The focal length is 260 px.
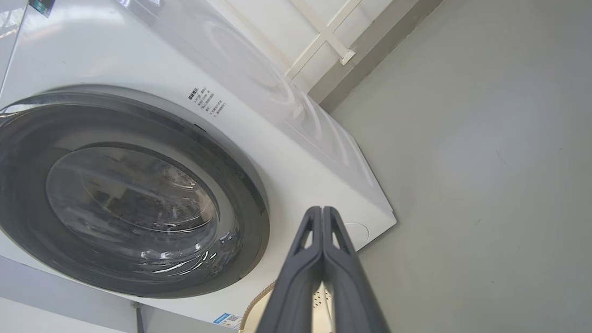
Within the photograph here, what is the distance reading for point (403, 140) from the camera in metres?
0.720

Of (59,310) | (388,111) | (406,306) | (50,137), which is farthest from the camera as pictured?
(59,310)

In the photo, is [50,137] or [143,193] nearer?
[50,137]

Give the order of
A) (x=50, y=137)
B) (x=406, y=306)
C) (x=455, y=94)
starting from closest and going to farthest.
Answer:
(x=50, y=137), (x=406, y=306), (x=455, y=94)

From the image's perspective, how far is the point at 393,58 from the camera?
1027 millimetres

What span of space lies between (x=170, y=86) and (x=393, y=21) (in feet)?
3.436

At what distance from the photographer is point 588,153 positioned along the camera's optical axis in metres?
0.363

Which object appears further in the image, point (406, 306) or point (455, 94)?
point (455, 94)

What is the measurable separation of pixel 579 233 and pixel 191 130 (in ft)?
1.811

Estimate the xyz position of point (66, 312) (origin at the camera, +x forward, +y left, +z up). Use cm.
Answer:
(136.3, 118.5, -75.5)

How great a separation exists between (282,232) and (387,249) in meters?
0.234

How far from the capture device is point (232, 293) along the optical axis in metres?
0.649

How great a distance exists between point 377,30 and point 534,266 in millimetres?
1067

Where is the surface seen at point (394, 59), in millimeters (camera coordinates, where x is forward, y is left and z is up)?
(1015, -388, 423)

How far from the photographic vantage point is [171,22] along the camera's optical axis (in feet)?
1.240

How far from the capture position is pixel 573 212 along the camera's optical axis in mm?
342

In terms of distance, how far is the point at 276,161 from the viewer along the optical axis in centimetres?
44.2

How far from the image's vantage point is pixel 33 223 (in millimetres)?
463

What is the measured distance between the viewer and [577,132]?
0.391 m

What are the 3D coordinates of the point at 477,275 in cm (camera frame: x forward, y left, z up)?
(39.8, -29.2, -17.5)

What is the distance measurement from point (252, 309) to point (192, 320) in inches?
23.54

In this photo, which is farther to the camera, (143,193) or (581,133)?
(143,193)

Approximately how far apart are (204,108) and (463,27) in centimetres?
85.9
